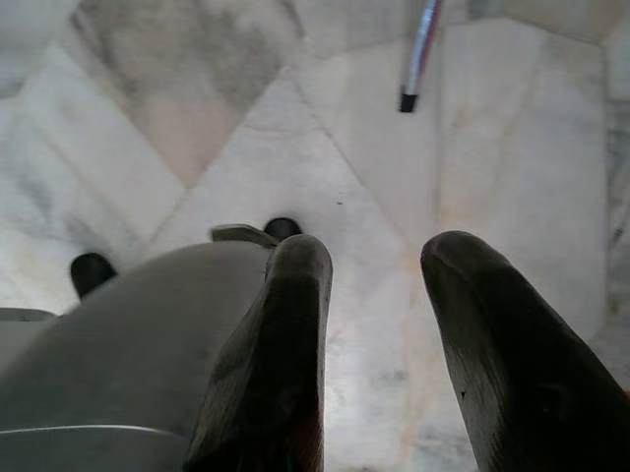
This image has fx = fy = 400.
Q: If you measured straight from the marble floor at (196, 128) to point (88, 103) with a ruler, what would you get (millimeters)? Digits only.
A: 172
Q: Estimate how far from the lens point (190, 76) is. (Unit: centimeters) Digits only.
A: 59.8
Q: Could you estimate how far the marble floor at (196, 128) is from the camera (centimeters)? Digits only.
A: 60.6
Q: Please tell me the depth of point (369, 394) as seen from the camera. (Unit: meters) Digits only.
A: 0.648
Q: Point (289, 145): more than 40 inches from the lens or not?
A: no
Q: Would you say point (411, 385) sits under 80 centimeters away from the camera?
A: yes
